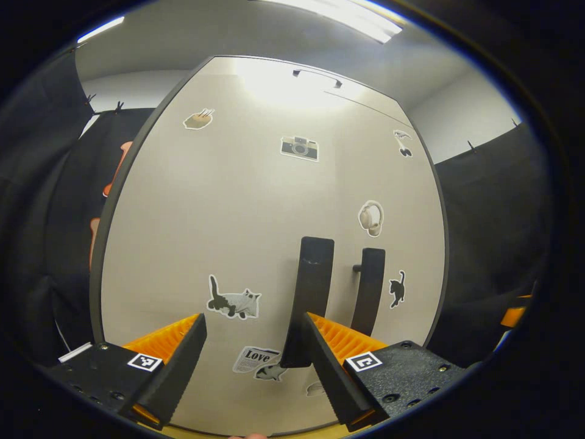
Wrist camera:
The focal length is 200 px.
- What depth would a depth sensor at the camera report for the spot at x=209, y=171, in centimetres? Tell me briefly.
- About 20.1 centimetres from the camera.
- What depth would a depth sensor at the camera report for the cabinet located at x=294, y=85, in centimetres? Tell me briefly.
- About 31.2 centimetres from the camera.
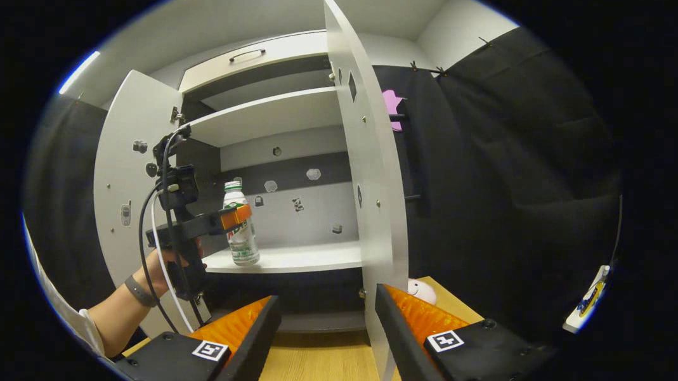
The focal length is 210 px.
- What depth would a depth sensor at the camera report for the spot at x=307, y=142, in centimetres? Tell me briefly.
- About 64.1 centimetres from the camera.
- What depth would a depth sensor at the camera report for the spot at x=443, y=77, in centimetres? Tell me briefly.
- About 88.7 centimetres from the camera.
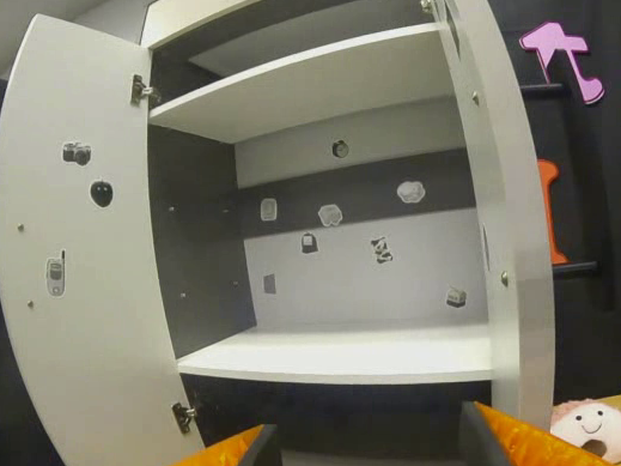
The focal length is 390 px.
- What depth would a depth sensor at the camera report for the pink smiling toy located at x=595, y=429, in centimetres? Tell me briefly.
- About 44.4 centimetres from the camera.
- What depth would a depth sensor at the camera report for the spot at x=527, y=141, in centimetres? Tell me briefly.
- About 14.0 centimetres from the camera.
